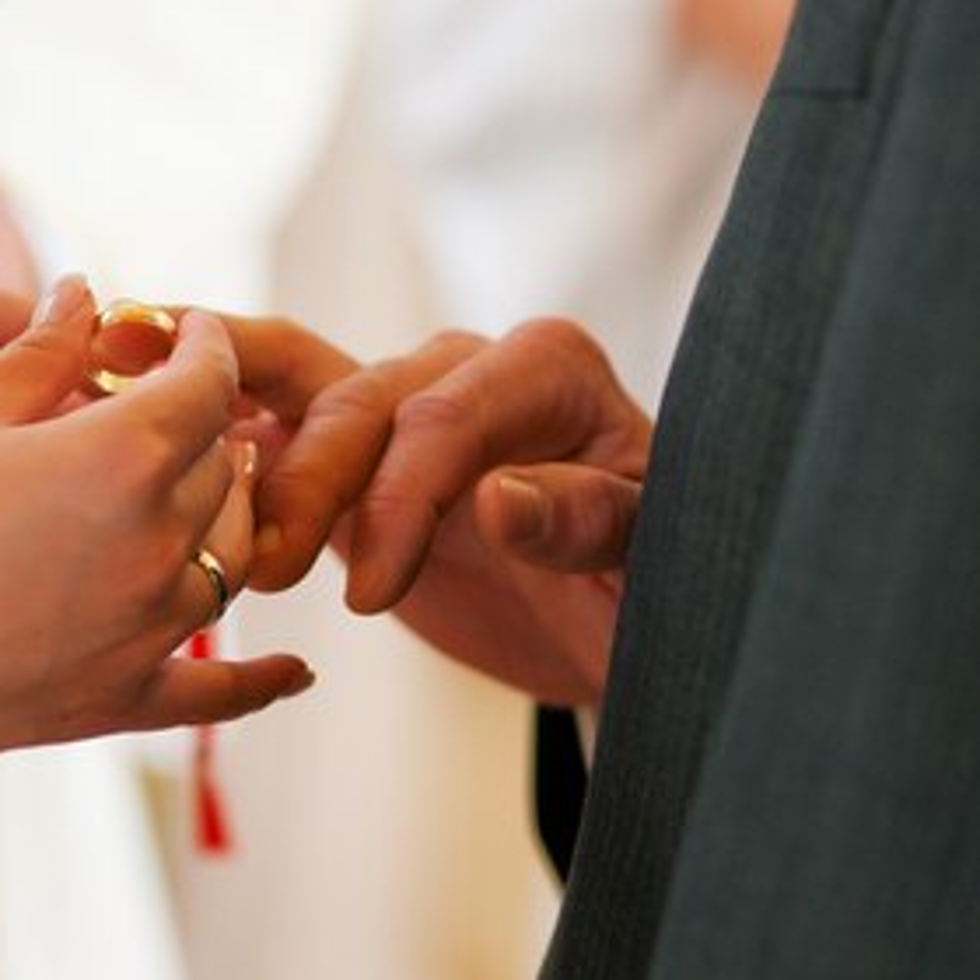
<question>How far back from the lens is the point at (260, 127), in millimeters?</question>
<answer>1411</answer>
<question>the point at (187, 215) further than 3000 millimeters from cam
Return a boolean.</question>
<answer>false</answer>
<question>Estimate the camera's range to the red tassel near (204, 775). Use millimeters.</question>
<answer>1083</answer>
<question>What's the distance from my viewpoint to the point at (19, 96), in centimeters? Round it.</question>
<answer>132</answer>
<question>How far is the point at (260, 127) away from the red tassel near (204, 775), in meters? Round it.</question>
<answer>0.37</answer>
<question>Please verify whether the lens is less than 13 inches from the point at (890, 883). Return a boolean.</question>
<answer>false</answer>
